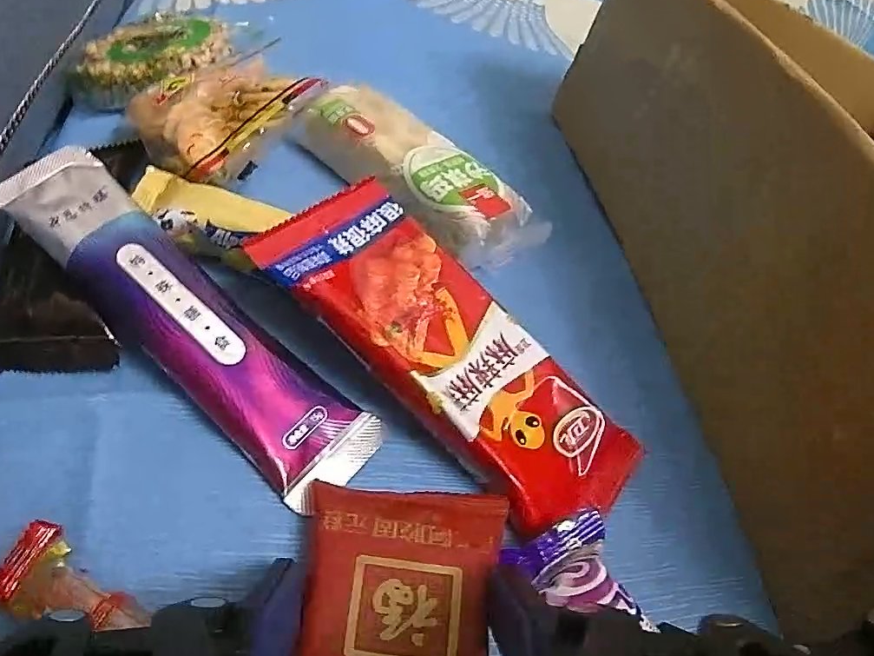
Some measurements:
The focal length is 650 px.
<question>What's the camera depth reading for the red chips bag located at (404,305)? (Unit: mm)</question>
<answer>199 mm.</answer>
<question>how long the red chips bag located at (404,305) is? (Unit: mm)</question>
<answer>133 mm.</answer>
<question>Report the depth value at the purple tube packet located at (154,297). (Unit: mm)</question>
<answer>182 mm.</answer>
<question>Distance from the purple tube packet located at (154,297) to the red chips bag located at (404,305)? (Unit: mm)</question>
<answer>77 mm.</answer>
